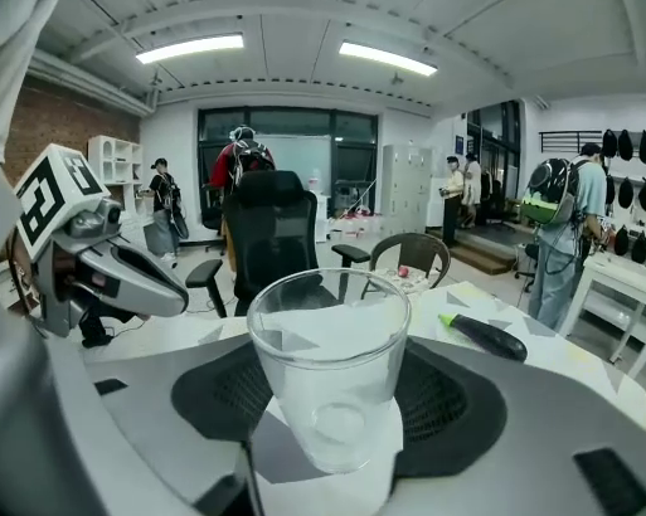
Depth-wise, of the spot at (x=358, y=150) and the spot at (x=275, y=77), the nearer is the spot at (x=275, y=77).
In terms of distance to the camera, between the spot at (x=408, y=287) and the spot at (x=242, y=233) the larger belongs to the spot at (x=408, y=287).
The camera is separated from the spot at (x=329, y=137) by 3.36 metres.
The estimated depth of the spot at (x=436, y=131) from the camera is 3.18 metres.
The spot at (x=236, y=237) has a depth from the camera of 0.94 metres.
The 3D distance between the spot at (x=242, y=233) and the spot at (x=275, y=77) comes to 3.13 metres.
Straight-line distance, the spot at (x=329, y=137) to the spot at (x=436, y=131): 2.35 metres.
